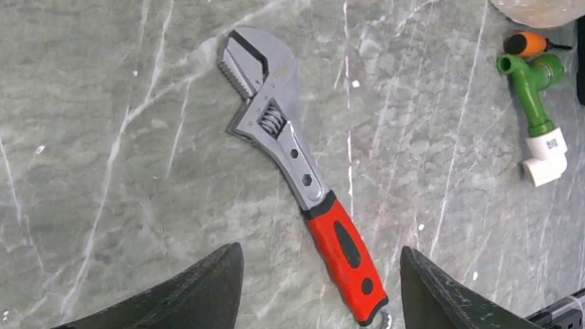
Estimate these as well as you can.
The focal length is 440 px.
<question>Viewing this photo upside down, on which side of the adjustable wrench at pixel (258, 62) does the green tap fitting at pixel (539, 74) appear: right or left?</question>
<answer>left</answer>
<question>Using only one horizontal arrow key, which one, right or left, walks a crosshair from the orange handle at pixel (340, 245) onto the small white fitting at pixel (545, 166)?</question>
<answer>right</answer>
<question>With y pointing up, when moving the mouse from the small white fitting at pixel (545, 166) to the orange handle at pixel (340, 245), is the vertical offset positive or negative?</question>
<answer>negative</answer>
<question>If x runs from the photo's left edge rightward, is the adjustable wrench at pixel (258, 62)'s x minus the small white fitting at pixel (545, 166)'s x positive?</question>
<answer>no</answer>
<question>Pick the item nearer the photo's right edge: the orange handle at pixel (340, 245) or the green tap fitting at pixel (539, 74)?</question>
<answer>the green tap fitting</answer>
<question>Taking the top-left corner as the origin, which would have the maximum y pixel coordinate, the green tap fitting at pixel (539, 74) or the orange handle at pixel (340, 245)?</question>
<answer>the orange handle</answer>
